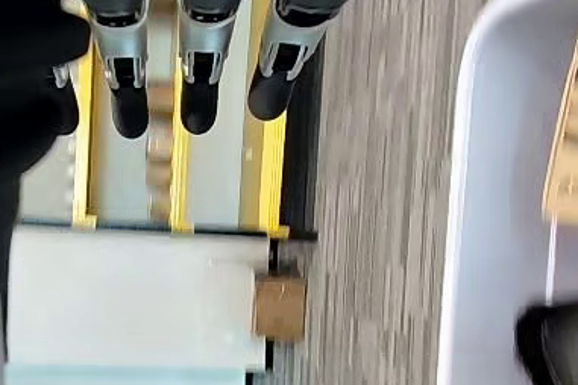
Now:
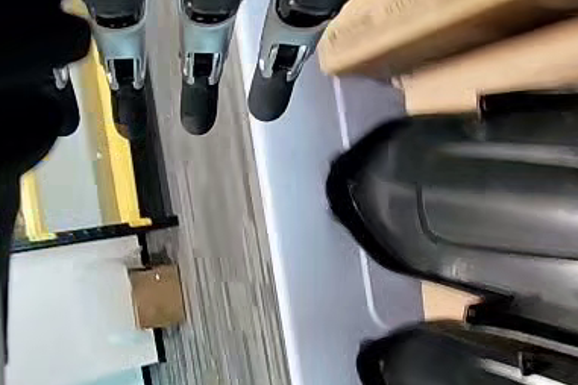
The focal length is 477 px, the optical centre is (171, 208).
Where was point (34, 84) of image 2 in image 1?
on the gripper
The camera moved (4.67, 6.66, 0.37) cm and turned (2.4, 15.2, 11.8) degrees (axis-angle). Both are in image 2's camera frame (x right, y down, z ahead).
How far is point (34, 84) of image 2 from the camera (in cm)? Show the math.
In image 1: it moves with the camera, so can't triangulate
Depth ≈ 7.1 cm
